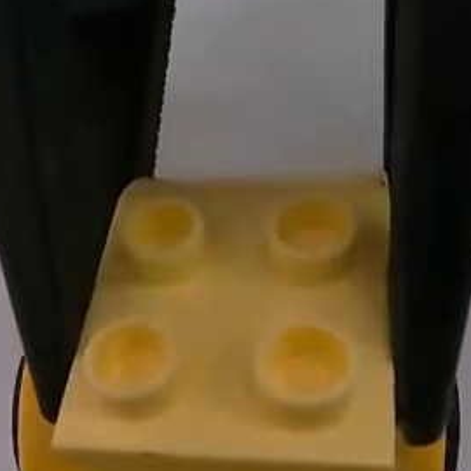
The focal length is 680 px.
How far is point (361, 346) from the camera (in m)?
0.075
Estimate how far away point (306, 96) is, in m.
0.168
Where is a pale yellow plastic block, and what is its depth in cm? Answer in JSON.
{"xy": [229, 398], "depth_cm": 7.4}
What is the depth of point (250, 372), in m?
0.075
